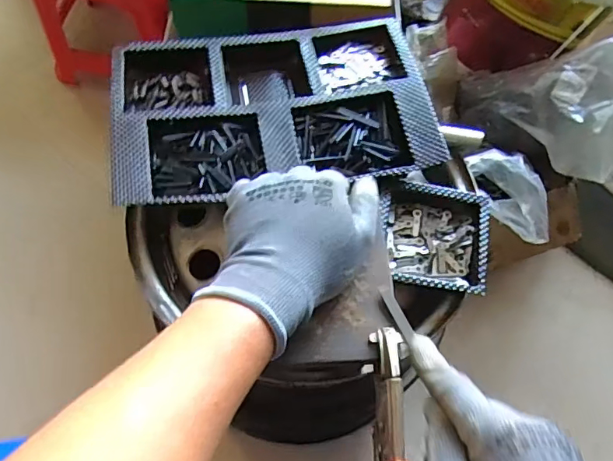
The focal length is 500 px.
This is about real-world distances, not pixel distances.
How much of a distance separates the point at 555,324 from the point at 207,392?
76.6 centimetres

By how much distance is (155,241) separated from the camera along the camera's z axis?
0.54 meters

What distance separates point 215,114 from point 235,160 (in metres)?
0.06

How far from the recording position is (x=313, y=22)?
60.2 centimetres

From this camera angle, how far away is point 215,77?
1.776ft

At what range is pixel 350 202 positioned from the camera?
0.35 m

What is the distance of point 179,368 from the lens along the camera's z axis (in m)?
0.25

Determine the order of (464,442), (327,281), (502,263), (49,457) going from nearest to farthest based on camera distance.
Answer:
(49,457) < (464,442) < (327,281) < (502,263)

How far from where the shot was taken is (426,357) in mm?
312

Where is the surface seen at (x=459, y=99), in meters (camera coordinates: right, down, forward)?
(0.263, -0.226, 0.864)

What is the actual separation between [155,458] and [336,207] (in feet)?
0.60

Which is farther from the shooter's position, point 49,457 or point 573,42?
point 573,42

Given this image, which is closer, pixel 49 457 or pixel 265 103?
pixel 49 457

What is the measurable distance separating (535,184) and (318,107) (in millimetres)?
357

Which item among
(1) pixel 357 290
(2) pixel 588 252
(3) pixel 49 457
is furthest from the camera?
(2) pixel 588 252

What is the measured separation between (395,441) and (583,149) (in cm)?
59.8

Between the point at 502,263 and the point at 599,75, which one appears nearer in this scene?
the point at 599,75

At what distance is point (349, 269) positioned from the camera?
33.0cm

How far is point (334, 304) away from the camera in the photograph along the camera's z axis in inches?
13.62

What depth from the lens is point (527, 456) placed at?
0.812ft

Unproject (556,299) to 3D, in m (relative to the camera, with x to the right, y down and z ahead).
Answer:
(0.432, 0.119, 0.867)

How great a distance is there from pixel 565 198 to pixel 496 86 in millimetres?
206

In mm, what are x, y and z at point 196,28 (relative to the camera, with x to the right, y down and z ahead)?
(-133, -244, 607)
